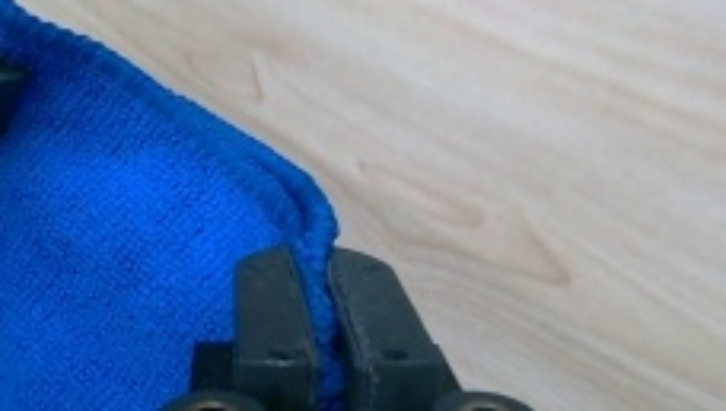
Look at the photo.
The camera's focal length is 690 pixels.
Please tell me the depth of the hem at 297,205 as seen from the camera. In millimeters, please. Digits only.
111
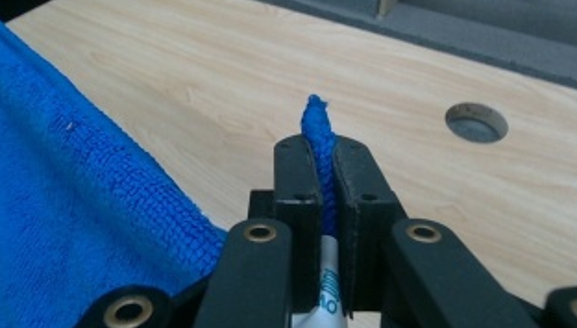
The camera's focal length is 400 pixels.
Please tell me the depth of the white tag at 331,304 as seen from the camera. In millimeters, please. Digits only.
83
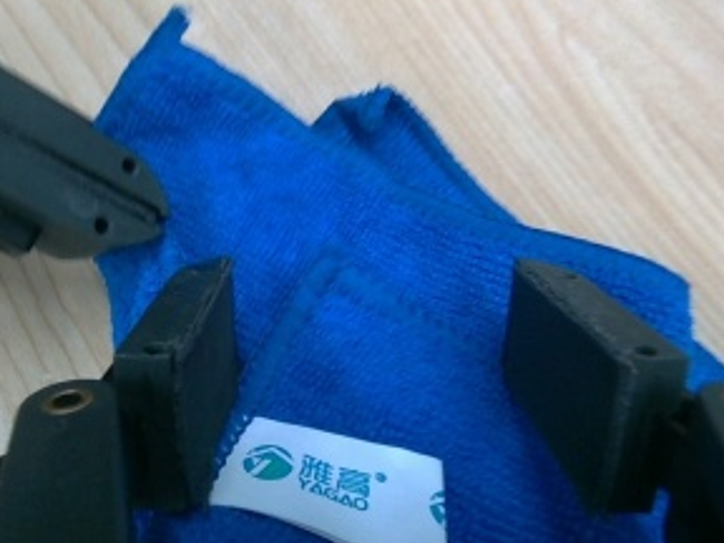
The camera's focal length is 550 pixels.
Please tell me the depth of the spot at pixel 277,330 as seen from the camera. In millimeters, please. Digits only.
97
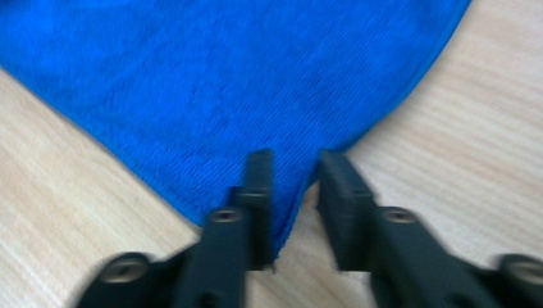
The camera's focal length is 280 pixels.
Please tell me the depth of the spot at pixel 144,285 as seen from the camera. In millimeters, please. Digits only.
52
